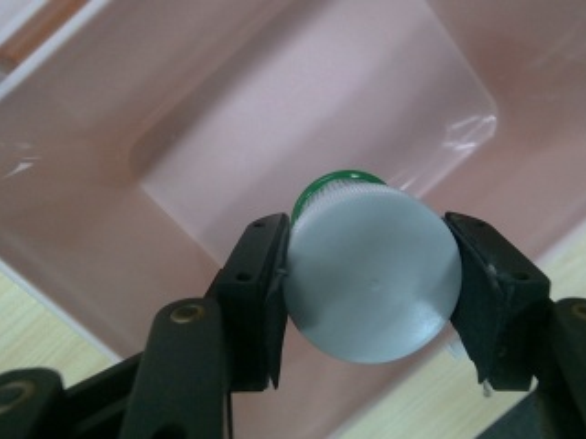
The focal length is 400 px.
From where the picture was taken, the surface at x=33, y=158 is about 15.8 cm away.
Out of the small bottle at x=370, y=275 and the bare pink box floor at x=325, y=117, the one further from the camera is the bare pink box floor.
In the depth comparison of the surface at x=332, y=39 and the surface at x=510, y=299, the closer one is the surface at x=510, y=299.
